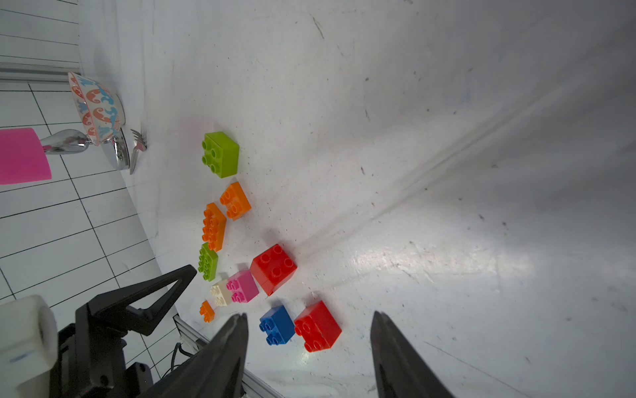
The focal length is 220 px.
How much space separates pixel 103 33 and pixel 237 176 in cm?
40.4

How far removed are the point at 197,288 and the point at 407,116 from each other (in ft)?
1.627

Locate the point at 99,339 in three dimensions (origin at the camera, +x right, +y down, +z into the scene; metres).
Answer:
(-0.176, 0.109, 0.184)

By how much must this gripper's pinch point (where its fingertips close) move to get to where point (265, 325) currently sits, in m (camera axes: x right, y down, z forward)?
(-0.052, 0.081, 0.155)

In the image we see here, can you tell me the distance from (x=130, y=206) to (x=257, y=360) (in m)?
0.628

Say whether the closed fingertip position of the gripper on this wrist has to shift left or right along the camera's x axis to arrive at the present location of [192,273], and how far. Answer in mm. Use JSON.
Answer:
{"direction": "left", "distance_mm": 125}

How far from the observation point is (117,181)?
681 mm

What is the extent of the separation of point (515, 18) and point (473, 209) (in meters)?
0.074

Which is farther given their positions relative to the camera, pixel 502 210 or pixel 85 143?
pixel 85 143

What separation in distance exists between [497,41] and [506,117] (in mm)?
28

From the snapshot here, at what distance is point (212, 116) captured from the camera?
0.242 metres

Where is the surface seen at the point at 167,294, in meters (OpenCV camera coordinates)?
(-0.141, 0.087, 0.219)

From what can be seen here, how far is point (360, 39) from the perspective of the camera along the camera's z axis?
123 millimetres

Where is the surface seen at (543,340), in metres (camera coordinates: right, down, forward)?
(0.113, 0.064, 0.108)

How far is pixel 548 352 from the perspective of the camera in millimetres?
108

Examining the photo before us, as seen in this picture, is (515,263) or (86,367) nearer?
(515,263)

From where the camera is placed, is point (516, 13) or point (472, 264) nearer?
point (516, 13)

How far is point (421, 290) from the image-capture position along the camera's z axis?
142 millimetres

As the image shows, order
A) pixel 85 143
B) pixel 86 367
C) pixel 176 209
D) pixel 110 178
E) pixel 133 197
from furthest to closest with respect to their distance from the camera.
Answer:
1. pixel 110 178
2. pixel 133 197
3. pixel 85 143
4. pixel 176 209
5. pixel 86 367

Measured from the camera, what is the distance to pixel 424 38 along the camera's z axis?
4.12 inches

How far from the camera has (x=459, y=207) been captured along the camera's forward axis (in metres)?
0.115

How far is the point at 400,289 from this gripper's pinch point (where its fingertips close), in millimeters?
83

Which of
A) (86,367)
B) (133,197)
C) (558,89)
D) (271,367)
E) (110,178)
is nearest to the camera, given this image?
(558,89)

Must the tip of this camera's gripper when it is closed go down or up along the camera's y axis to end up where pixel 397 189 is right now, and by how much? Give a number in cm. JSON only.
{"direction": "up", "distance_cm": 5.6}

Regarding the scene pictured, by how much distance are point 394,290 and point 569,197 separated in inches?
3.95

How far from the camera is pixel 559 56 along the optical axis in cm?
8.1

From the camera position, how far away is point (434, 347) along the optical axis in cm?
14.7
